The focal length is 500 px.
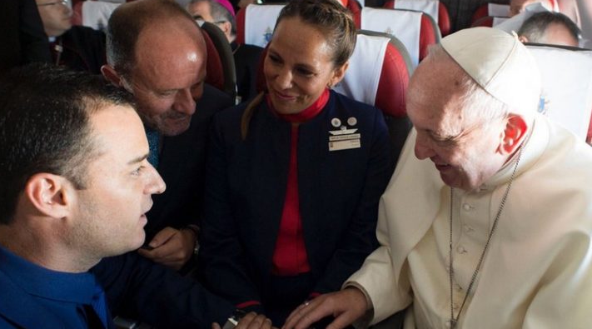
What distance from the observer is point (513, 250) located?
4.47ft

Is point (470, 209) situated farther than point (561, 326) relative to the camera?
Yes

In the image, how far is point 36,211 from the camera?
107 centimetres

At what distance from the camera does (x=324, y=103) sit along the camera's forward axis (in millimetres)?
1833

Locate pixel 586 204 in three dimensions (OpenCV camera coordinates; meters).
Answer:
(0.72, 0.10, 1.24)

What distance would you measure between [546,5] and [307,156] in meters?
3.64

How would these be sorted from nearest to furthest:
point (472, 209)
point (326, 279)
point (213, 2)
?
point (472, 209), point (326, 279), point (213, 2)

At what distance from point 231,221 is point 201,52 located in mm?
637

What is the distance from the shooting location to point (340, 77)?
183 cm

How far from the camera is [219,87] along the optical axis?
7.62ft

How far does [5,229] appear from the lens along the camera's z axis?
1110mm

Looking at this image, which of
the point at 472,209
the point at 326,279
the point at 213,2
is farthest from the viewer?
the point at 213,2

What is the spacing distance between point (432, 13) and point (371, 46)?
354cm

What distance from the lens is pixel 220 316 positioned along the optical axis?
65.3 inches

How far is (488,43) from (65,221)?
111 centimetres

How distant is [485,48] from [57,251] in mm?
1144

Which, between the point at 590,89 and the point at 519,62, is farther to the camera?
the point at 590,89

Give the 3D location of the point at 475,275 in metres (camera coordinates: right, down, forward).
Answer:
(0.54, 0.33, 1.51)

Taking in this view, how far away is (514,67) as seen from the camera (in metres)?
1.26

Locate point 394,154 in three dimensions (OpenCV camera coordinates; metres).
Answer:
(0.41, -0.04, 2.10)

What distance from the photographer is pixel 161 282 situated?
168 cm

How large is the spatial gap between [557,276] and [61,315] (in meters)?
1.21

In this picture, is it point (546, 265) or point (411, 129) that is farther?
point (411, 129)
